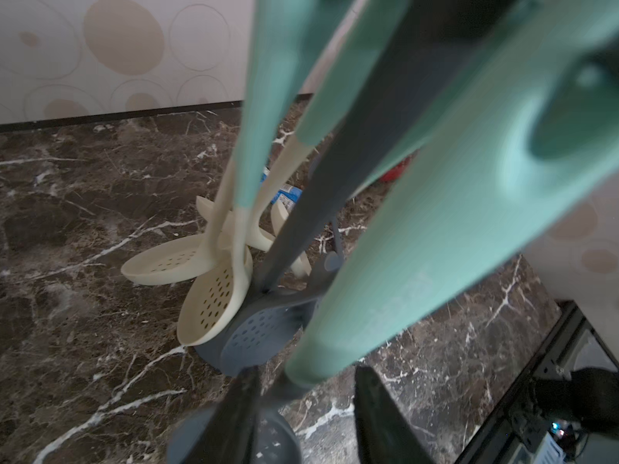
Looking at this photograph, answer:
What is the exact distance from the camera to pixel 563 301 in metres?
0.700

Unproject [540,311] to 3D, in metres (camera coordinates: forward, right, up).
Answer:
(0.622, 0.546, -0.176)

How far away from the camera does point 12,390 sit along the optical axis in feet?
0.896

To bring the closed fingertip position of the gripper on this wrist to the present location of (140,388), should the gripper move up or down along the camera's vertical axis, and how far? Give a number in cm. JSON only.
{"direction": "down", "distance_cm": 12.6}

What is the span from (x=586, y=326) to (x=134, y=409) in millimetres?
956

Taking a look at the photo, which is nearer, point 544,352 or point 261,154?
point 261,154

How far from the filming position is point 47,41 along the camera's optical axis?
0.342 m

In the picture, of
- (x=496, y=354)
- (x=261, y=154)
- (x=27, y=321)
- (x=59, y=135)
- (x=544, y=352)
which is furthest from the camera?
(x=544, y=352)

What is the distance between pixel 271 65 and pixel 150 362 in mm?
374

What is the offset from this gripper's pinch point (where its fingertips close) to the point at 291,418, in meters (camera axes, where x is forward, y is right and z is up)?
(0.260, -0.023, -0.188)

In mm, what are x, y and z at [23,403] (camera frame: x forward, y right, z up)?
(272, -305, -171)

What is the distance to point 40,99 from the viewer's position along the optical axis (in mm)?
389

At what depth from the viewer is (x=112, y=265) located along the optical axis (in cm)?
34.9

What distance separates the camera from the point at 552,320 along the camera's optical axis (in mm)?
626

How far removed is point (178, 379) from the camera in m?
0.328

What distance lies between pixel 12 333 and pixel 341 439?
423 mm

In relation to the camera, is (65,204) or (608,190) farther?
(608,190)

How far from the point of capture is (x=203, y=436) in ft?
0.205

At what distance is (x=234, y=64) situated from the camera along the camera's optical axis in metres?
0.506

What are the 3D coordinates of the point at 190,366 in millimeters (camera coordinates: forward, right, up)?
(337, -155, -164)

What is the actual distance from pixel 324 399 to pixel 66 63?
1.939 ft

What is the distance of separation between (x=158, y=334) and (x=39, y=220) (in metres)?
0.214

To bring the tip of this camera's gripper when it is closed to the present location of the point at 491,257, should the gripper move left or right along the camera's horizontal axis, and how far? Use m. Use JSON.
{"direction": "right", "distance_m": 0.036}

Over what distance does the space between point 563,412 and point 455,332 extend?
0.645ft

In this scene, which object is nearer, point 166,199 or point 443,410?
point 166,199

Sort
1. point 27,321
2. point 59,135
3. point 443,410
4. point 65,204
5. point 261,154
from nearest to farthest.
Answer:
point 261,154, point 27,321, point 65,204, point 59,135, point 443,410

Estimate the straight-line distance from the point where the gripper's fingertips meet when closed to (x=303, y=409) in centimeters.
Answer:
32.5
